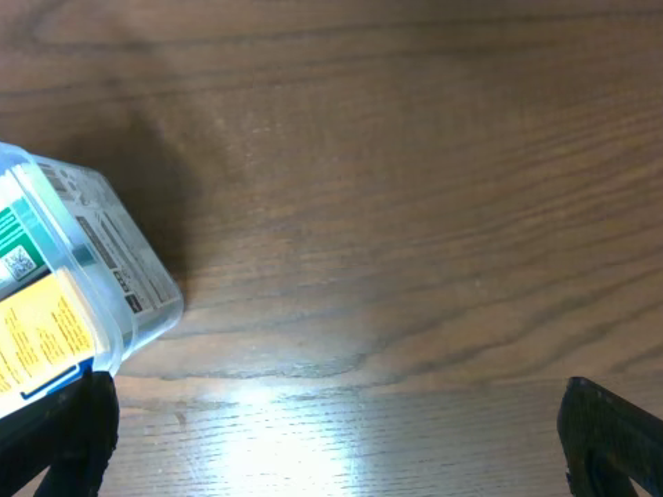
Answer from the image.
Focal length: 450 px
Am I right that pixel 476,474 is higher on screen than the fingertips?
No.

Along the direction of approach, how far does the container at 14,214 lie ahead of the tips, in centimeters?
Approx. 10.9 cm.

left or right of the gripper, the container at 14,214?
Easy: left.

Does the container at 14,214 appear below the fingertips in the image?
No.

